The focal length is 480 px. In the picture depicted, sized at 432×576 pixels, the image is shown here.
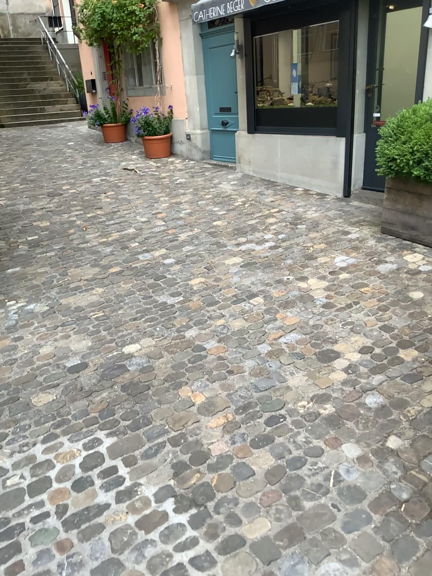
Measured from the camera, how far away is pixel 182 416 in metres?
2.28

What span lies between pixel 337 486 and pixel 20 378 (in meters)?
1.75

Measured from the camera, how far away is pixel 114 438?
85.0 inches

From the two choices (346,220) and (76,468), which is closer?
(76,468)

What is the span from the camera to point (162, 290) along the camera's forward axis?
3537 mm

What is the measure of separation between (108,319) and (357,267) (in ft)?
6.34

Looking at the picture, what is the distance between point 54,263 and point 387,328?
2.78 m

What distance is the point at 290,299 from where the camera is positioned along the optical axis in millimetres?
3307

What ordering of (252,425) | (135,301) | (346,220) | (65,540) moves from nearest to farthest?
(65,540)
(252,425)
(135,301)
(346,220)

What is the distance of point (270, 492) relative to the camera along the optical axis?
6.08 feet

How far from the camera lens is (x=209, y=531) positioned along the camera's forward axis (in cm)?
171

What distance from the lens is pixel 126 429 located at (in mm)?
2211

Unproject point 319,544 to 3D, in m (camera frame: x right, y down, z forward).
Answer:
(0.36, 0.90, 1.64)

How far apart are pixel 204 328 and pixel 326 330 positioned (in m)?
0.75

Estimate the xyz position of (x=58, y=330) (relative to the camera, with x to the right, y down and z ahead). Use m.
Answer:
(-1.01, 0.32, 3.08)

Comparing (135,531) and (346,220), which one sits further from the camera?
(346,220)

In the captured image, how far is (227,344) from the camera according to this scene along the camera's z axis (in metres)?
2.84

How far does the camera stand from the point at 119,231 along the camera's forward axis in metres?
4.78

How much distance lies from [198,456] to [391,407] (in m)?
0.94

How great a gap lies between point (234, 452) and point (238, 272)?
6.19 ft

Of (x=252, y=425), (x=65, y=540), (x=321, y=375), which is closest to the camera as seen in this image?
(x=65, y=540)

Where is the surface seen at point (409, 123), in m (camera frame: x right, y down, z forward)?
(1.55, -1.26, 3.80)

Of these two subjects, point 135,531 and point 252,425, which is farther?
point 252,425
